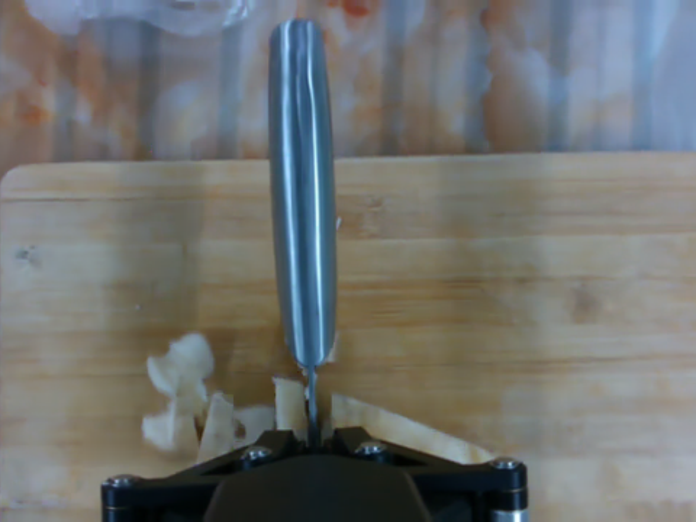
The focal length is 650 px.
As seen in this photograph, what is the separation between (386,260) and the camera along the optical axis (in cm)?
30.3

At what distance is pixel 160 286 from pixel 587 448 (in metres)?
0.208

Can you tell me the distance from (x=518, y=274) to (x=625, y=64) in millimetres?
119

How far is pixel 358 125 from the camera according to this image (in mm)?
323

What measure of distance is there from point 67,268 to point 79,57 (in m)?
0.108

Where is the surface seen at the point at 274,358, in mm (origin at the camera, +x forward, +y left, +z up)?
(298, 34, -45)

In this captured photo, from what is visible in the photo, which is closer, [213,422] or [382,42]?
[213,422]

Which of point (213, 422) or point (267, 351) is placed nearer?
point (213, 422)

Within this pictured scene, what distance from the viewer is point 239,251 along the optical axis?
30.1cm

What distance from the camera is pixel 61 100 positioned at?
32.1 cm

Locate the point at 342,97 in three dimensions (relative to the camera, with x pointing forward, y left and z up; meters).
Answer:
(0.324, 0.003, 0.080)

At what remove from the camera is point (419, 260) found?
0.303 metres

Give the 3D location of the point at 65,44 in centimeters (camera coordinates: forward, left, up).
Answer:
(32.3, 14.0, 10.8)

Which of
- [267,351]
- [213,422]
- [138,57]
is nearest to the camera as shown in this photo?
[213,422]

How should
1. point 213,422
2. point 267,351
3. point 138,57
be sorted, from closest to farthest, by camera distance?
point 213,422, point 267,351, point 138,57

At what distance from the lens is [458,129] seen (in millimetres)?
324

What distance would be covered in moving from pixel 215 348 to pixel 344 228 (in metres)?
0.081

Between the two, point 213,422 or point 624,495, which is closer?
point 213,422

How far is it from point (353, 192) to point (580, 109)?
4.73 inches

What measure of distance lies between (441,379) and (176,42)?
208 mm

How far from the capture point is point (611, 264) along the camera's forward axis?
305 mm

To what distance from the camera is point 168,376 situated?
282 millimetres

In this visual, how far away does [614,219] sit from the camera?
30.6 cm
